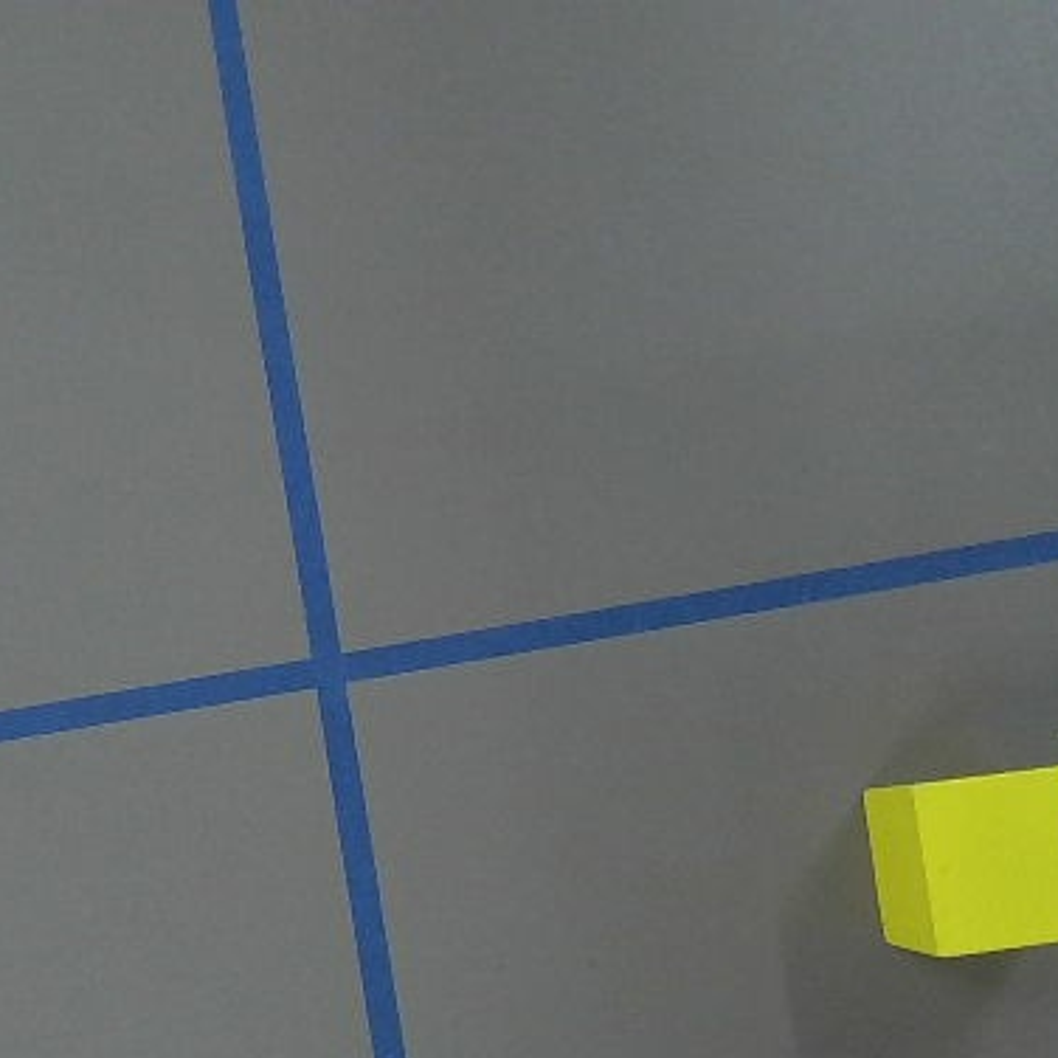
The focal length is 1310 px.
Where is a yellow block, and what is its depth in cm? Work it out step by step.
Position in the image: (989, 859)
Opposite edges: (973, 774), (997, 952)
Size in pixels = sqrt((997 - 973)^2 + (952 - 774)^2) = 180 px
Actual size ≈ 5.1 cm
Distance from the camera = focal length * actual size / size in pixels = 1310 * 5.1 / 180 = 37.1 cm
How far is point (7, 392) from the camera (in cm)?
44.0
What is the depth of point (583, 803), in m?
0.425
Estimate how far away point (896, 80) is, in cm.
44.8
